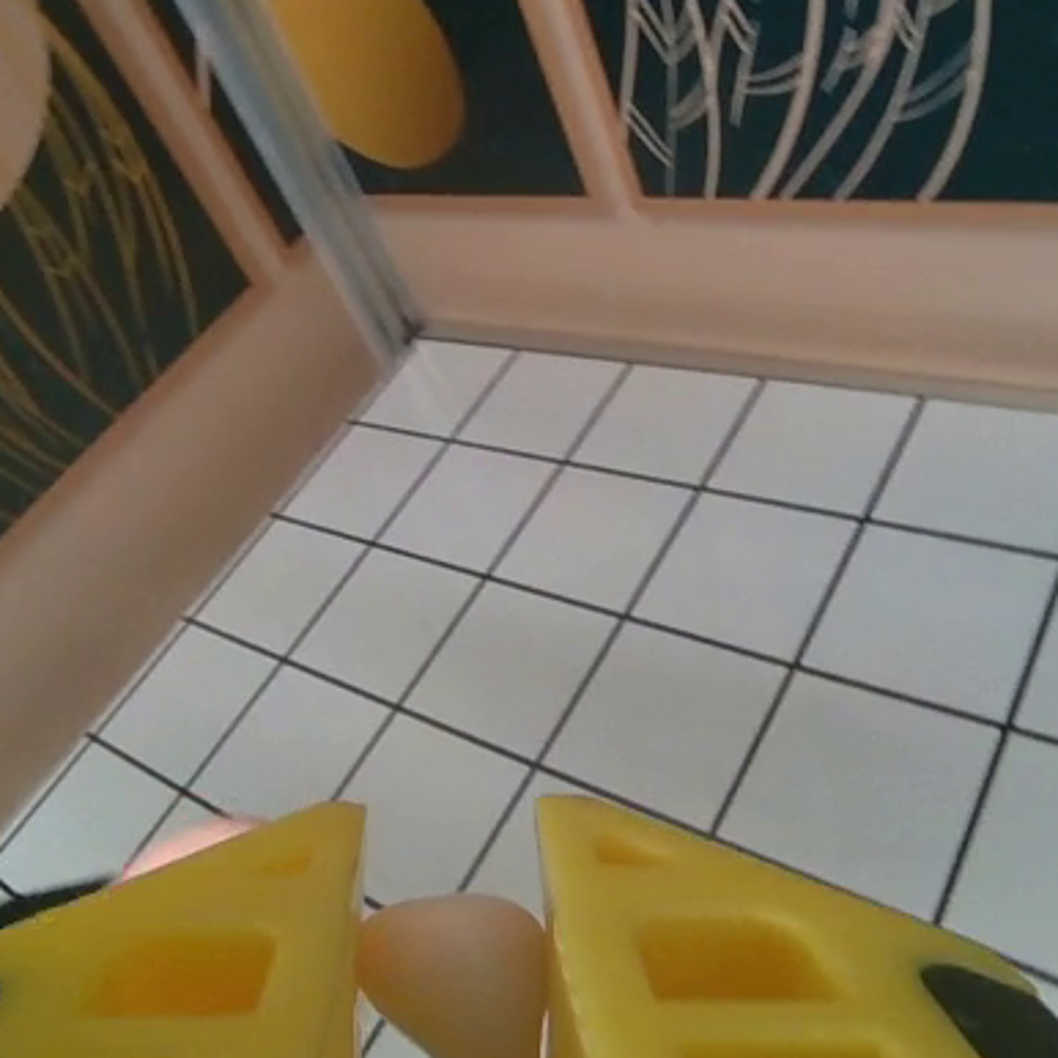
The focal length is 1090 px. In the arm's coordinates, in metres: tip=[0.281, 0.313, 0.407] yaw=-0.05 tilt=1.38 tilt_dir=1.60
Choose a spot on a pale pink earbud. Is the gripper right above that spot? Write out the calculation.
Pale pink earbud: pixel (450, 974)
Going straight down, the gripper lands at: (471, 880)
Gap right in the picture ~ -0.002 m
Gap up in the picture ~ -0.008 m
Picture right, in the arm's axes = (cos(yaw), sin(yaw)) = (cos(-0.05), sin(-0.05)) = (0.999, -0.050)
Picture up, in the arm's axes = (-sin(yaw), cos(yaw)) = (0.050, 0.999)
Move = gap right * picture right + gap up * picture up = -0.002 * (0.999, -0.050) + (-0.008) * (0.050, 0.999) = (-0.002, -0.008) m
Target = tip + move = (0.281, 0.313) + (-0.002, -0.008) = (0.279, 0.305) m
Distance to move = sqrt((-0.002)**2 + (-0.008)**2) = 0.008 m
Lined up (within 0.02 m)? 0.008 < 0.02, so yes
